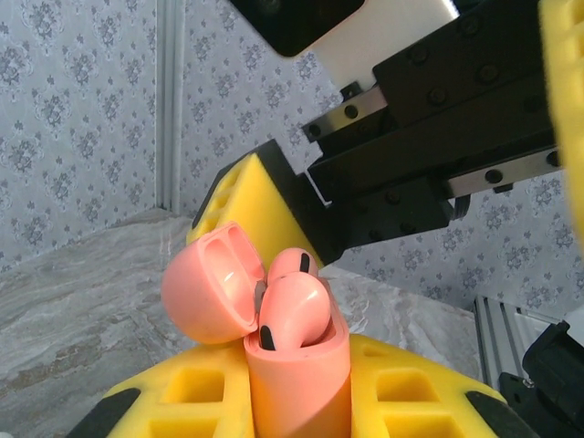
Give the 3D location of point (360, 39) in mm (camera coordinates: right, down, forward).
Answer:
(20, -51, 101)

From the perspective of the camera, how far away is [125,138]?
74.2 cm

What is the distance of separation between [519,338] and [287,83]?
0.630 m

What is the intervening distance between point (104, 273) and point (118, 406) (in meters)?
0.589

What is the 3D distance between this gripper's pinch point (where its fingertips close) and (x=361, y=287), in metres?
0.597

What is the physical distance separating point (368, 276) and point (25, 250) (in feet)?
2.135

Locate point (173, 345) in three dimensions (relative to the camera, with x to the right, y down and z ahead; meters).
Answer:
(-0.152, 0.165, 0.466)

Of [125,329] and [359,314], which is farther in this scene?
[359,314]

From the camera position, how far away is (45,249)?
63.3 cm

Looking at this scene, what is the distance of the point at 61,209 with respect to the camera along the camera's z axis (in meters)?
0.644

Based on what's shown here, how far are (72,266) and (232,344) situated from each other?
23.99 inches

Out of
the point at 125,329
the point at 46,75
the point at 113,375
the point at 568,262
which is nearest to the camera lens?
the point at 113,375

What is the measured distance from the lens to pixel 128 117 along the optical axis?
0.730m

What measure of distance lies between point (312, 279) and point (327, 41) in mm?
72

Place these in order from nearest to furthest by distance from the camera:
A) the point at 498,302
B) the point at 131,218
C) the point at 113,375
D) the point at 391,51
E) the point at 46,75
the point at 391,51
the point at 113,375
the point at 46,75
the point at 498,302
the point at 131,218

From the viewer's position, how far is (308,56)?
2.273ft

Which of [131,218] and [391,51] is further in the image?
[131,218]

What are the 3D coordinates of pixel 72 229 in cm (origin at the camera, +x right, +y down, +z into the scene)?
(-41.5, 2.0, 67.7)

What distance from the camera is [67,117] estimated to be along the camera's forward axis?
603 millimetres

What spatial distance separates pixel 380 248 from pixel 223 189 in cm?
65.3

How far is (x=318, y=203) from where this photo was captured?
14.5 cm

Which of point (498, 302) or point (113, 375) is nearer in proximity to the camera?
point (113, 375)

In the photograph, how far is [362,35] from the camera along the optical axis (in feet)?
0.329

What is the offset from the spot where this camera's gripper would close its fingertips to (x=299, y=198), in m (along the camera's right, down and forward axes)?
(0.002, -0.043, 0.050)

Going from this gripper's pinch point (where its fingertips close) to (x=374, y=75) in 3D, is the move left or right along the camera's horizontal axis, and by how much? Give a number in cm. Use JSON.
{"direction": "right", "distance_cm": 2.3}

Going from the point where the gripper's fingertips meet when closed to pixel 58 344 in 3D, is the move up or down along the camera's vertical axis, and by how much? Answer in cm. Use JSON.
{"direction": "down", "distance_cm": 12.0}

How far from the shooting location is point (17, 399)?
366 millimetres
